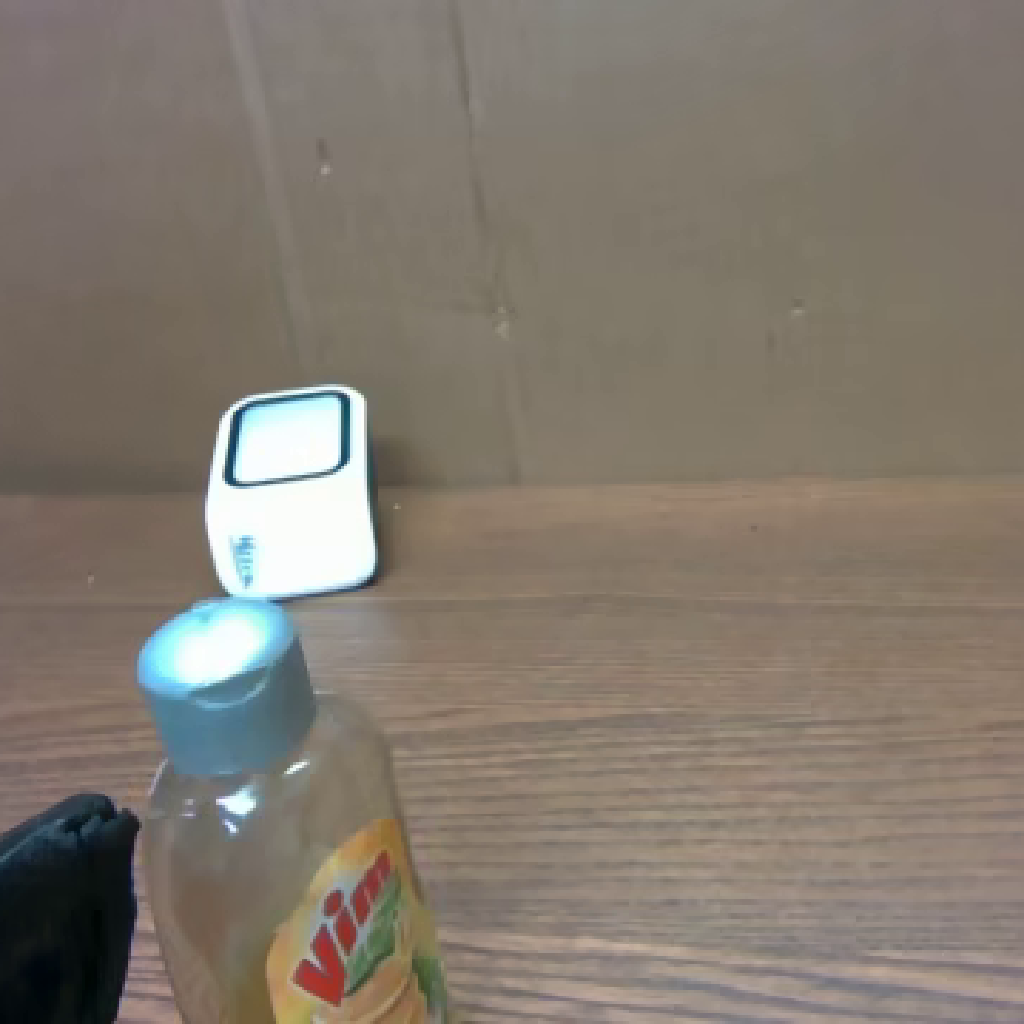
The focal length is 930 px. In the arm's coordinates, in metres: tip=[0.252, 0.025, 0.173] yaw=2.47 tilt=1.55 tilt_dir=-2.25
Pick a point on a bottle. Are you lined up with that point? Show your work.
Bottle: at (283, 883)
Where the gripper would land if lowered vertically: below the image
Error right in the image ≈ -0.076 m
Error up in the image ≈ 0.068 m
Image right, in the arm's axes = (cos(yaw), sin(yaw)) = (cos(2.47), sin(2.47)) = (-0.783, 0.622)
Image up, in the arm's axes = (-sin(yaw), cos(yaw)) = (-0.622, -0.783)
Move = error right × image right + error up × image up = -0.076 × (-0.783, 0.622) + 0.068 × (-0.622, -0.783) = (0.017, -0.101) m
Goal = tip + move = (0.252, 0.025) + (0.017, -0.101) = (0.269, -0.076) m
Distance to move = √(0.017² + (-0.101)²) = 0.102 m
Lined up (within 0.02 m)? 0.102 ≥ 0.02, so no
